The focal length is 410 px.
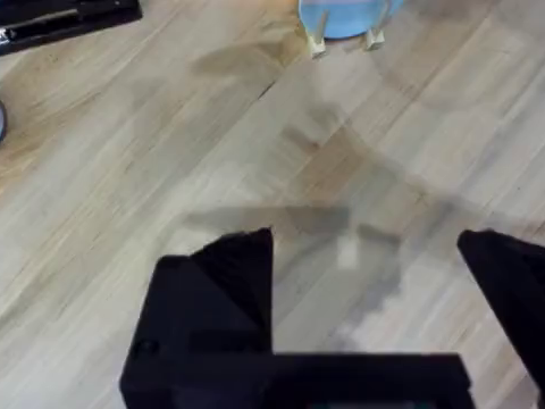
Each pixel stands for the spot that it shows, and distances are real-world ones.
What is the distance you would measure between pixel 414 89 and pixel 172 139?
283mm

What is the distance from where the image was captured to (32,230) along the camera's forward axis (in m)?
0.44

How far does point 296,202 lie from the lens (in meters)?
0.46

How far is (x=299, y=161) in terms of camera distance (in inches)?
18.21

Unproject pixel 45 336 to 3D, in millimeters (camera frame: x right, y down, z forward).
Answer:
(-237, 138, 431)

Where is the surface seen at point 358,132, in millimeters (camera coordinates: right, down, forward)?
(97, -82, 469)

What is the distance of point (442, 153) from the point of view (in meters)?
0.47

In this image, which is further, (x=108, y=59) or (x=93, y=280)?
(x=108, y=59)

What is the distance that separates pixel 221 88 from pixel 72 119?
17.0 cm

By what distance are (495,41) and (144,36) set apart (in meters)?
0.41

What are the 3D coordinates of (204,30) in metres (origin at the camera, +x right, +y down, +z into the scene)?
(-0.078, -0.201, 0.478)

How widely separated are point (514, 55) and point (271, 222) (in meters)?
0.35

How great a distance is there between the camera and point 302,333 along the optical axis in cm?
43.9

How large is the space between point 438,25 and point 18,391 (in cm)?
61.2

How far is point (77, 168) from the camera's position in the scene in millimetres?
454

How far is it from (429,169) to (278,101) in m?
0.19

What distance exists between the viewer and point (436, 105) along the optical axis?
47.6 cm

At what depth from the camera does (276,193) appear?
1.500 ft

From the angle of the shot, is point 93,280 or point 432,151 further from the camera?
point 432,151

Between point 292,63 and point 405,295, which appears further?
point 292,63

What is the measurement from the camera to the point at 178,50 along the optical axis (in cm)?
47.4
